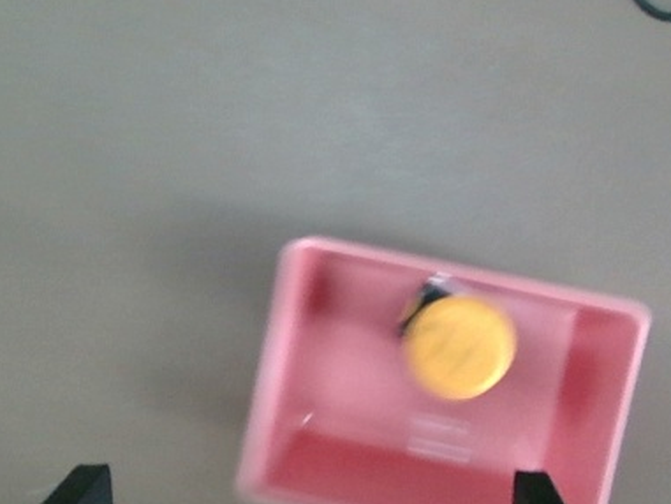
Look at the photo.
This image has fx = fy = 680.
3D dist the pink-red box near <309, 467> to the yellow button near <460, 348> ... 10.3 cm
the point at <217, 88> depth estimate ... 33.9 cm
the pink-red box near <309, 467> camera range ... 31.2 cm
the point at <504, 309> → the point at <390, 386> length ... 6.8 cm
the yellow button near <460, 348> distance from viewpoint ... 25.4 cm
